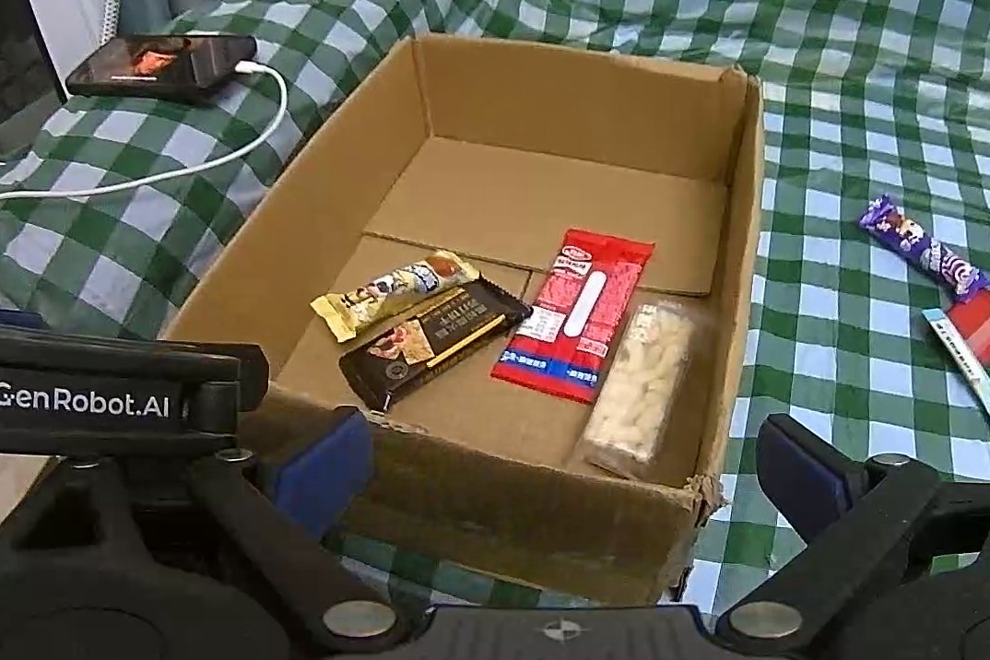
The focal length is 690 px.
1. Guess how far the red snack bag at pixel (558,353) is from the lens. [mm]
422
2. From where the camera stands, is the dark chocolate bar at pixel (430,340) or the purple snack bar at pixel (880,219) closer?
dark chocolate bar
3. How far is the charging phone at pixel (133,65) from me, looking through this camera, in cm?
44.0
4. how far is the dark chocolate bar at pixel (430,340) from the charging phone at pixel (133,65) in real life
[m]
0.318
